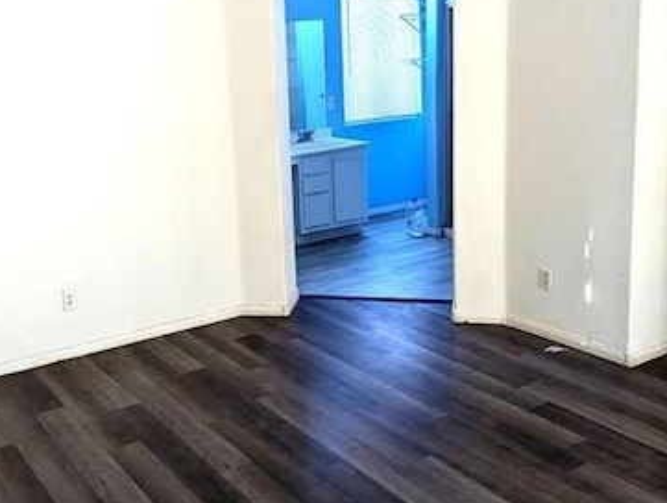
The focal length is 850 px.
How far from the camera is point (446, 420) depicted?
3718mm

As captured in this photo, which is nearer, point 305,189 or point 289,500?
point 289,500

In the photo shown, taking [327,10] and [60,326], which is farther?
[327,10]

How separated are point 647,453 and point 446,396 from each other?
889 millimetres

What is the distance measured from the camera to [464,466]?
3340 mm

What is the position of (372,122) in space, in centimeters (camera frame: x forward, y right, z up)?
(761, 34, 115)

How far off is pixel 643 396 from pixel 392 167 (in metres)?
4.26

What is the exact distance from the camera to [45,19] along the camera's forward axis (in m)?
4.06

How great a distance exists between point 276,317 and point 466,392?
144 centimetres

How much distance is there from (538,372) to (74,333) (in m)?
2.40

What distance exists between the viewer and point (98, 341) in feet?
15.1

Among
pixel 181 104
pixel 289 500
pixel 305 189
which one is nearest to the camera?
pixel 289 500

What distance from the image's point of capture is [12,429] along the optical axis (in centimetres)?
370

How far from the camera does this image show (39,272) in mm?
4315

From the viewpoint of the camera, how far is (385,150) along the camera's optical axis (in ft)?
25.5

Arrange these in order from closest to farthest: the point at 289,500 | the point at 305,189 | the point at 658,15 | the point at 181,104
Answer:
the point at 289,500
the point at 658,15
the point at 181,104
the point at 305,189

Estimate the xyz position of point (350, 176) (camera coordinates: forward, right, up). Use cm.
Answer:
(691, 13, 61)

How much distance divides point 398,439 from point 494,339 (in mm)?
1249

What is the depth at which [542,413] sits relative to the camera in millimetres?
3770

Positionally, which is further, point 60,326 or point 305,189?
point 305,189

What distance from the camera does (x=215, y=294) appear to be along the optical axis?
16.3 ft

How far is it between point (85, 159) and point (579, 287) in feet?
8.55

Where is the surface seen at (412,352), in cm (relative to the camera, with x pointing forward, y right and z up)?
(447, 41, -52)
